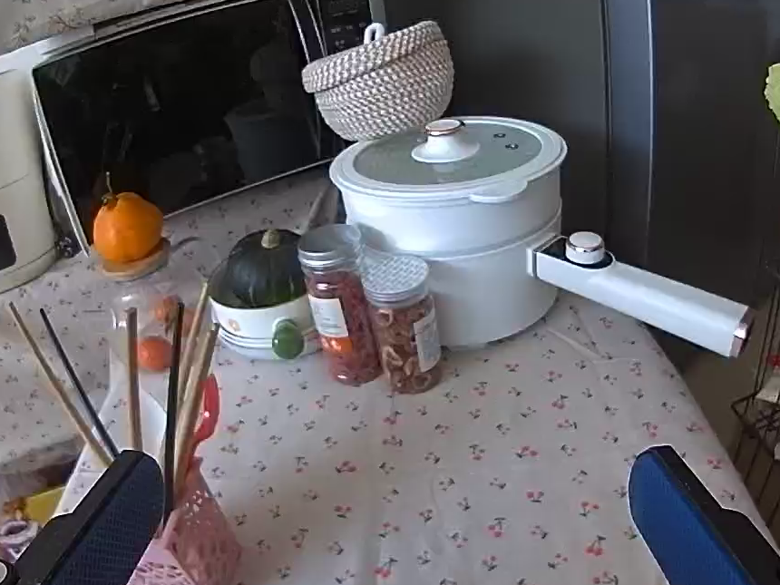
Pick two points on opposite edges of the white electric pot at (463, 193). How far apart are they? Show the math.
Actual span: about 19.8 cm
Edges: (537, 319), (543, 127)
Span in the image = sqrt((543 - 537)^2 + (319 - 127)^2) = 192 px
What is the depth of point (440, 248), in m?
0.486
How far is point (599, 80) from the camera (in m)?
0.627
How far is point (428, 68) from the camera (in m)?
0.558
